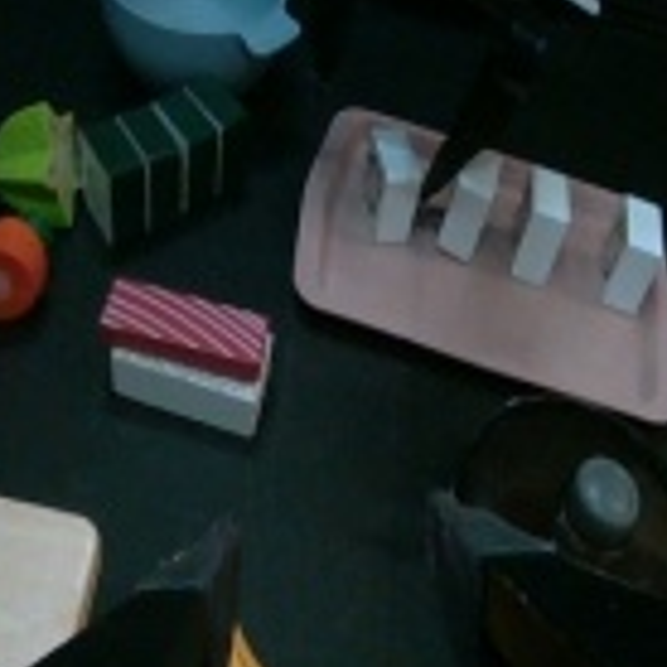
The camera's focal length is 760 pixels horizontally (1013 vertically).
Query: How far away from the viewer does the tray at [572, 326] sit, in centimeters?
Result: 51.6
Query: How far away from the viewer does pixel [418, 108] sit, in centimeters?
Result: 61.8
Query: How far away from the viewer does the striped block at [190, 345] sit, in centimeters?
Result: 38.1
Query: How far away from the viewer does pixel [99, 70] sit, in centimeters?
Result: 56.5
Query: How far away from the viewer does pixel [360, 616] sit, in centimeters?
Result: 36.3
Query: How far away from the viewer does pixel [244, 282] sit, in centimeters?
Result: 47.2
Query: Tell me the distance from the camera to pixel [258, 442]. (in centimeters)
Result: 40.8
